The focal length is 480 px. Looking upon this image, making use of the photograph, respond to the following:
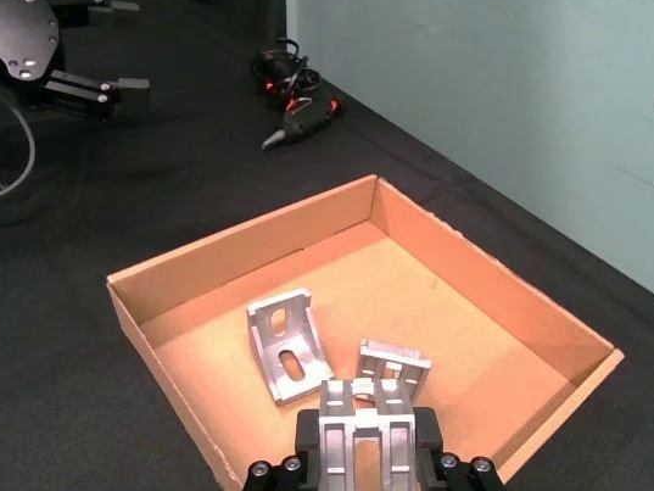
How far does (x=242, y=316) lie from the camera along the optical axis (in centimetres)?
29.6

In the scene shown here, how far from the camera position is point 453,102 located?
31.16 inches

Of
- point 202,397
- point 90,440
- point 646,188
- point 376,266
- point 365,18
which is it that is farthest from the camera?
point 365,18

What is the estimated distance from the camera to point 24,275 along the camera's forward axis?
0.989 ft

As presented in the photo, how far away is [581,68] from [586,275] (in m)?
0.367

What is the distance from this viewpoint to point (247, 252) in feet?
1.026

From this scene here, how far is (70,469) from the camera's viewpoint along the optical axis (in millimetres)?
217

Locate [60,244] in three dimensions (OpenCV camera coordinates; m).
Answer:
(-0.181, -0.001, 0.326)

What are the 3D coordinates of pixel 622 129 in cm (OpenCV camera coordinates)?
(36.8, -14.4, 59.2)

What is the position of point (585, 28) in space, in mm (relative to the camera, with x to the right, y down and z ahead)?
(317, -266, 589)

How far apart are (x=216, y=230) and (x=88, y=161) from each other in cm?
13.9

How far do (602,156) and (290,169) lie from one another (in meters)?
0.439

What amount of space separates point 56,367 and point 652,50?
0.653m

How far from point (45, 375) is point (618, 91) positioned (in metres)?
0.655

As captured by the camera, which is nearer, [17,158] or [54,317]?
[54,317]

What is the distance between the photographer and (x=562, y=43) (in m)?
0.618

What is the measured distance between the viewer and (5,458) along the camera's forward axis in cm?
21.8

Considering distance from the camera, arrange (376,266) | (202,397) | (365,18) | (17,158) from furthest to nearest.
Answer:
1. (365,18)
2. (17,158)
3. (376,266)
4. (202,397)

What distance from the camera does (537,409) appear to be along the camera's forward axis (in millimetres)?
272

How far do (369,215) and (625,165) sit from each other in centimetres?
41.7

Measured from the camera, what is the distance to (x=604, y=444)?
260mm

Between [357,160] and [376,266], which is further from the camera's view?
[357,160]

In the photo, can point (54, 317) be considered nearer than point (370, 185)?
Yes
